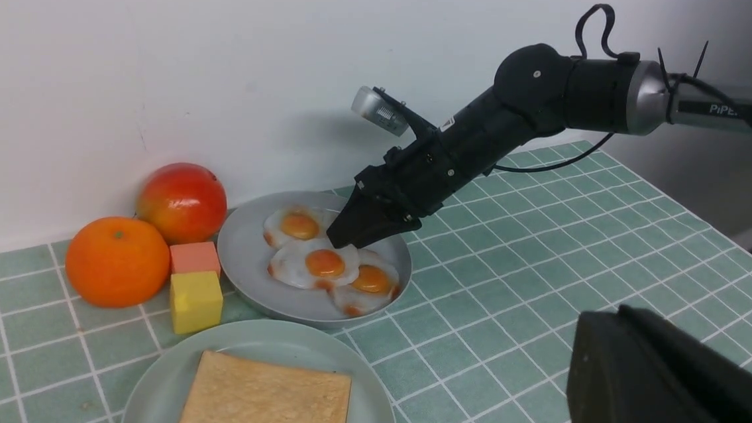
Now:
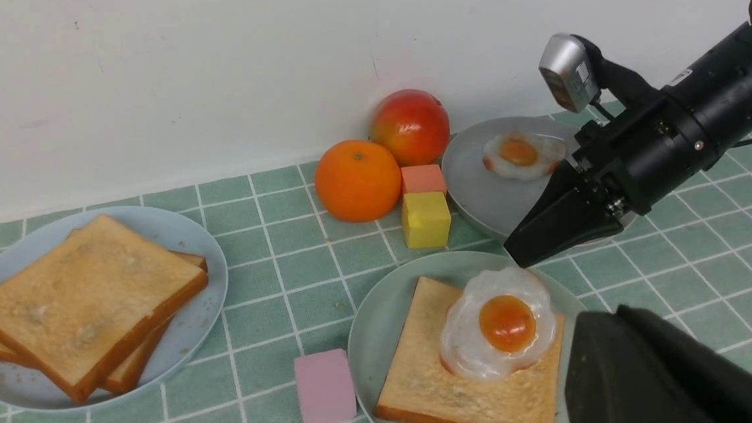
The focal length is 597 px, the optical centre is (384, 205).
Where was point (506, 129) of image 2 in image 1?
[287, 203]
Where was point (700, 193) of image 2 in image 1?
[464, 264]
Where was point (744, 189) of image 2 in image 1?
[500, 259]
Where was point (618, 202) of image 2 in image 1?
moved
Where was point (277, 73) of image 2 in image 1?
[21, 143]
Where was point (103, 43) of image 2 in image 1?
out of view
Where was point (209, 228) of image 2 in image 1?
out of view
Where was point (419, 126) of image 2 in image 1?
[192, 202]
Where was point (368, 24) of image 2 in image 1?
[133, 95]
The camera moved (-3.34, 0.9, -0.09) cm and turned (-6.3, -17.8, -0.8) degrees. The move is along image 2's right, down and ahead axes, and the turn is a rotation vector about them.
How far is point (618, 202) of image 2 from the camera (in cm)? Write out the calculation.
Match in image 1: it moved, so can't triangulate
Depth ≈ 38.1 cm
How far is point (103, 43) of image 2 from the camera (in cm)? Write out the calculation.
Match in image 1: out of view, so can't triangulate
Depth ≈ 46.3 cm
